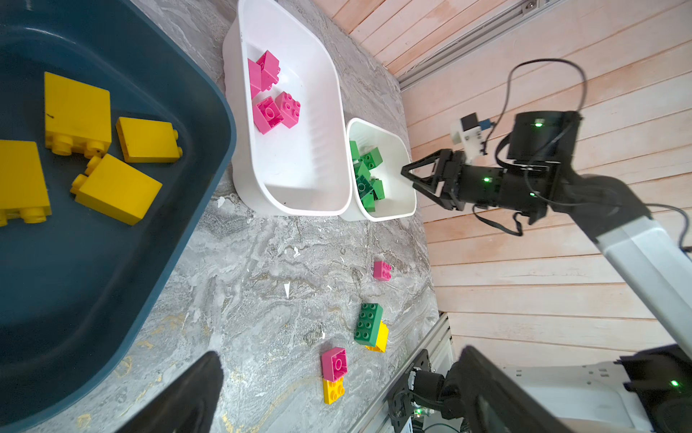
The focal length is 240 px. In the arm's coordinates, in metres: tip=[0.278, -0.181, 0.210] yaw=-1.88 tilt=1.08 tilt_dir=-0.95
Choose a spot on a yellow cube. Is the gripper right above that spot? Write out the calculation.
Yellow cube: pixel (78, 104)
Where the gripper would land: (169, 333)
Error right in the picture ≈ -0.095 m
Error up in the picture ≈ 0.147 m
Picture right, in the arm's axes = (cos(yaw), sin(yaw)) = (cos(-1.88), sin(-1.88)) = (-0.304, -0.953)
Picture up, in the arm's axes = (-sin(yaw), cos(yaw)) = (0.953, -0.304)
Move = error right * picture right + error up * picture up = -0.095 * (-0.304, -0.953) + 0.147 * (0.953, -0.304) = (0.169, 0.046) m
New position = tip + move = (0.278, -0.181) + (0.169, 0.046) = (0.447, -0.135) m
Distance to move = sqrt(0.169^2 + 0.046^2) = 0.175 m
Lined up (within 0.02 m)? 0.175 >= 0.02, so no
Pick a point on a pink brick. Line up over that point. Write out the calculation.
Pink brick: pixel (267, 118)
Where the gripper would land: (169, 333)
Error right in the picture ≈ 0.055 m
Error up in the picture ≈ 0.236 m
Picture right, in the arm's axes = (cos(yaw), sin(yaw)) = (cos(-1.88), sin(-1.88)) = (-0.304, -0.953)
Picture up, in the arm's axes = (-sin(yaw), cos(yaw)) = (0.953, -0.304)
Move = error right * picture right + error up * picture up = 0.055 * (-0.304, -0.953) + 0.236 * (0.953, -0.304) = (0.208, -0.124) m
New position = tip + move = (0.278, -0.181) + (0.208, -0.124) = (0.486, -0.305) m
Distance to move = sqrt(0.208^2 + (-0.124)^2) = 0.242 m
Already lined up (within 0.02 m)? 0.242 >= 0.02, so no
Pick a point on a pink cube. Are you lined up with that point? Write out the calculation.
Pink cube: pixel (335, 368)
Where the gripper would land: (169, 333)
Error right in the picture ≈ 0.206 m
Error up in the picture ≈ -0.055 m
Picture right, in the arm's axes = (cos(yaw), sin(yaw)) = (cos(-1.88), sin(-1.88)) = (-0.304, -0.953)
Picture up, in the arm's axes = (-sin(yaw), cos(yaw)) = (0.953, -0.304)
Move = error right * picture right + error up * picture up = 0.206 * (-0.304, -0.953) + (-0.055) * (0.953, -0.304) = (-0.115, -0.180) m
New position = tip + move = (0.278, -0.181) + (-0.115, -0.180) = (0.163, -0.361) m
Distance to move = sqrt((-0.115)^2 + (-0.180)^2) = 0.214 m
Lined up (within 0.02 m)? 0.214 >= 0.02, so no
